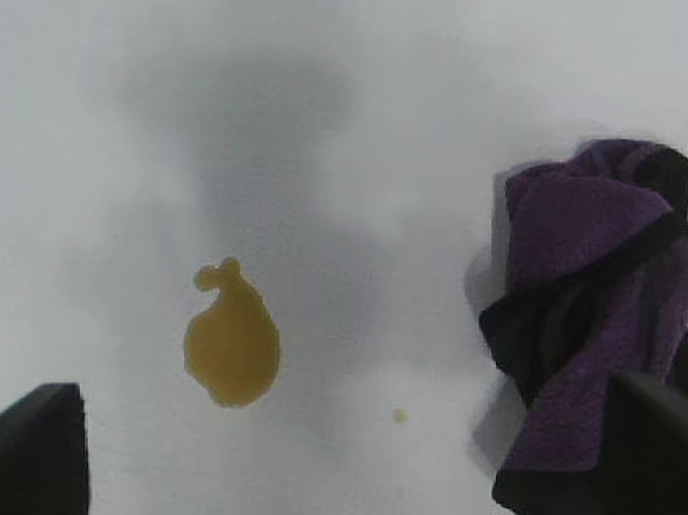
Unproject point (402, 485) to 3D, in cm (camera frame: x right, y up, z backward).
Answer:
(2.1, -8.2, -30.1)

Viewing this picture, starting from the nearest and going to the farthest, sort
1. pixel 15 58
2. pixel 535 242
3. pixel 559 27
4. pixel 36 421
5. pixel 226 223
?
pixel 36 421
pixel 535 242
pixel 559 27
pixel 226 223
pixel 15 58

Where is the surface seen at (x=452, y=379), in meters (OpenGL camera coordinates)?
(0.039, -0.044, -0.297)

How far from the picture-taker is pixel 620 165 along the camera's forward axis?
0.881ft

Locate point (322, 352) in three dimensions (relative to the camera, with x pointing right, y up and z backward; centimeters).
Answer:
(-0.8, -3.6, -31.4)

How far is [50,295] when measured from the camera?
358 mm

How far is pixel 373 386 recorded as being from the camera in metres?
0.307

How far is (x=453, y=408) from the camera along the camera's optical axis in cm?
29.6

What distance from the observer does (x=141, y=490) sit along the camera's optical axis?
337 millimetres

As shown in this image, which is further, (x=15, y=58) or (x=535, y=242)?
(x=15, y=58)

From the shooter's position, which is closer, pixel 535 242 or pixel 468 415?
pixel 535 242

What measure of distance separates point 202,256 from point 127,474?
95mm

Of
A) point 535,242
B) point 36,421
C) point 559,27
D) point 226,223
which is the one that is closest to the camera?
point 36,421

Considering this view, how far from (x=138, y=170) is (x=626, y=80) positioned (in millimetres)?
197

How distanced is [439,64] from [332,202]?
2.59 inches

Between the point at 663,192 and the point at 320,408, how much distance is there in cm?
14.4

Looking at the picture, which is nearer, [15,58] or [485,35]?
[485,35]

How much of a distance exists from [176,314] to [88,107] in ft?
0.333

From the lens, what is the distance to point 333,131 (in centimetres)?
31.8

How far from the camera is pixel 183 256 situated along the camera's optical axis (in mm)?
337

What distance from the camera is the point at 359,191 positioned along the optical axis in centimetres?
31.3

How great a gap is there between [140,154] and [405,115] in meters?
0.117

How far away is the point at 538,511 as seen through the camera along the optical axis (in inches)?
10.20
